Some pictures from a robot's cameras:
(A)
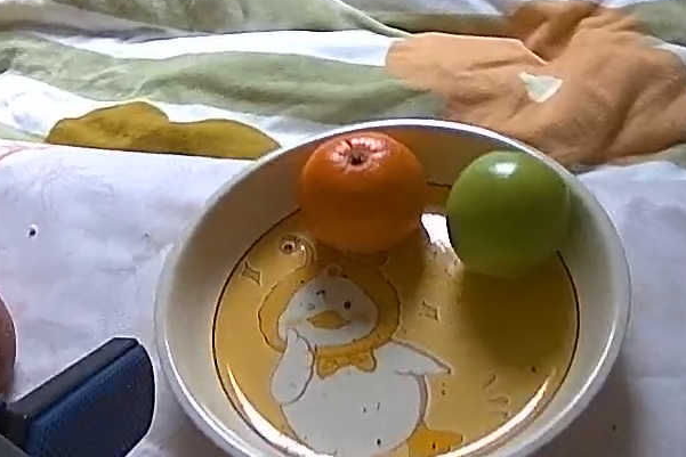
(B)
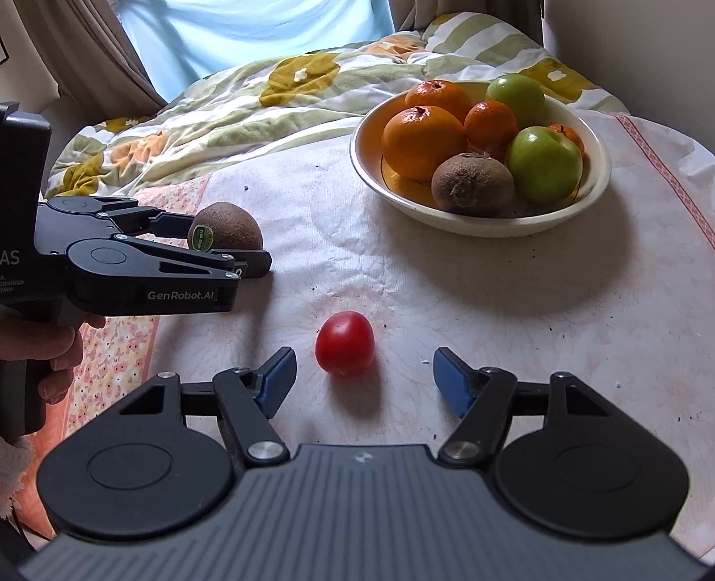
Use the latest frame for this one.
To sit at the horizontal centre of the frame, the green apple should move left.
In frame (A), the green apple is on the right.
